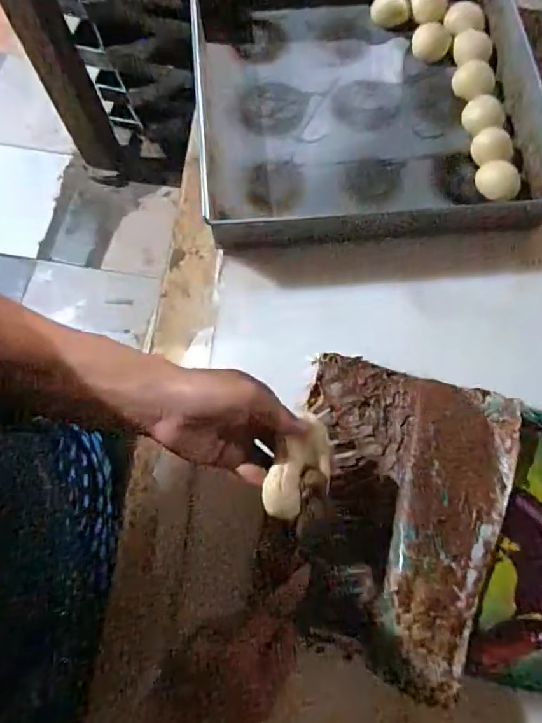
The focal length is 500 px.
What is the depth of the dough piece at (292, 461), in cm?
40.7
